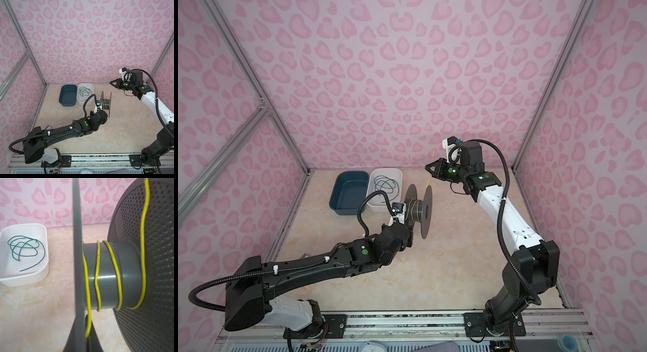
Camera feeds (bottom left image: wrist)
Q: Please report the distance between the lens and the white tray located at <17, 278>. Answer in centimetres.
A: around 25.4 centimetres
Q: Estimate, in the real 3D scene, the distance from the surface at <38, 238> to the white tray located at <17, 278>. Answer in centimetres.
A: around 22.4 centimetres
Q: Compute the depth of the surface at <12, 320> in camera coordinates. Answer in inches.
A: around 9.9 inches
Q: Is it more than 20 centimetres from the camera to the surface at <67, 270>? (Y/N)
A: Y
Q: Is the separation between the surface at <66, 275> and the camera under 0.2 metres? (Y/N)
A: N
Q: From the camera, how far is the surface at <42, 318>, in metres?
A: around 0.263 metres
